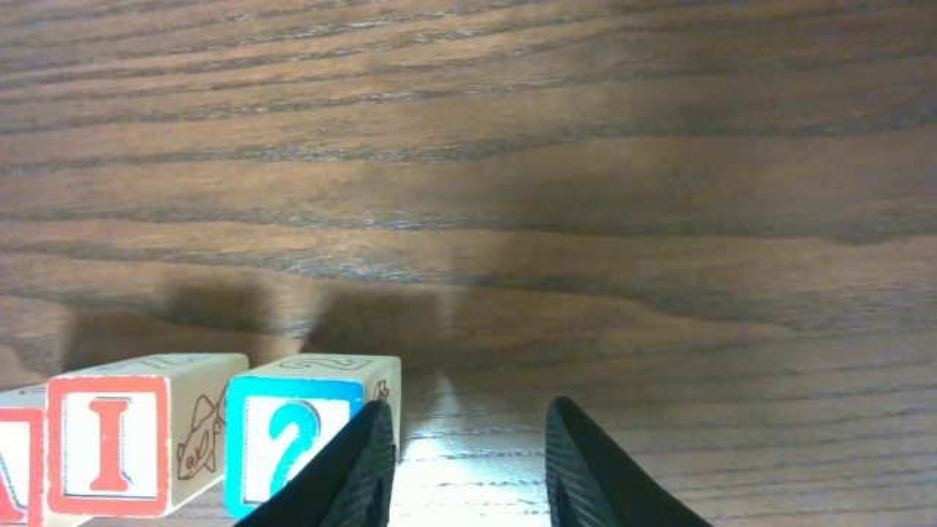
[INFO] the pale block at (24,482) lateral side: Left.
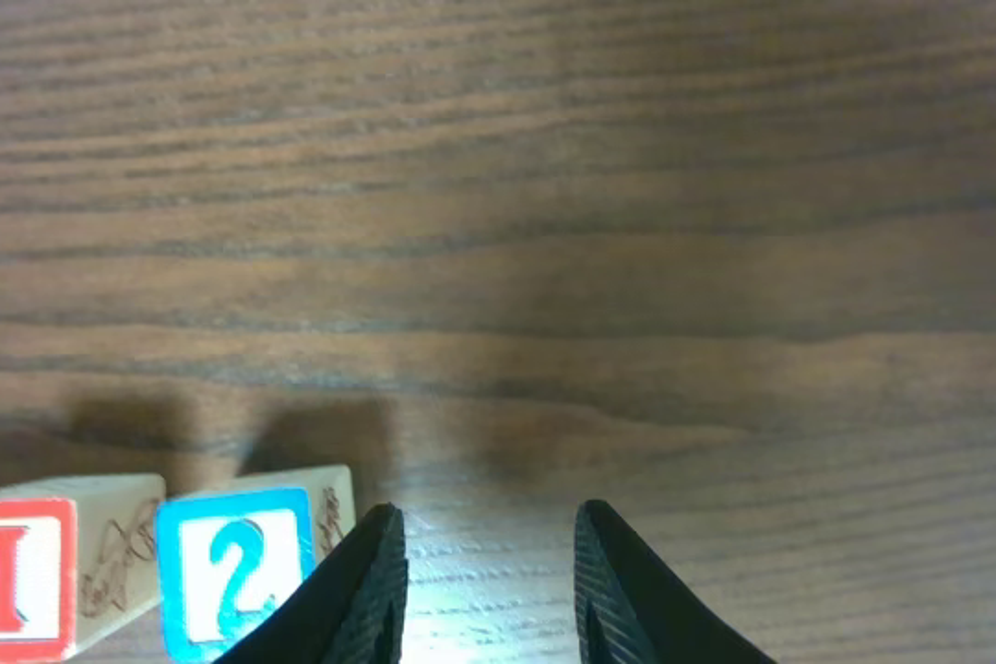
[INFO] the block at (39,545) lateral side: Left.
